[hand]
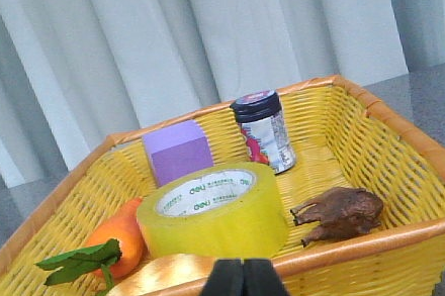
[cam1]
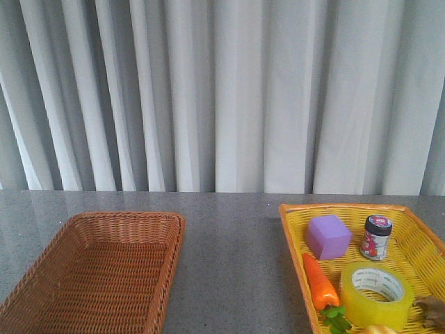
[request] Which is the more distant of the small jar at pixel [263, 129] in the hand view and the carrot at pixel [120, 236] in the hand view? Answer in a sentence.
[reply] My answer is the small jar.
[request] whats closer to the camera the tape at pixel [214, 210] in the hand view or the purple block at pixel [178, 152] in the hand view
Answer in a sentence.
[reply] The tape is nearer.
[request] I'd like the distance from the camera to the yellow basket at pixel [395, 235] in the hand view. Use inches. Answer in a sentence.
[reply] I'd estimate 8.4 inches.
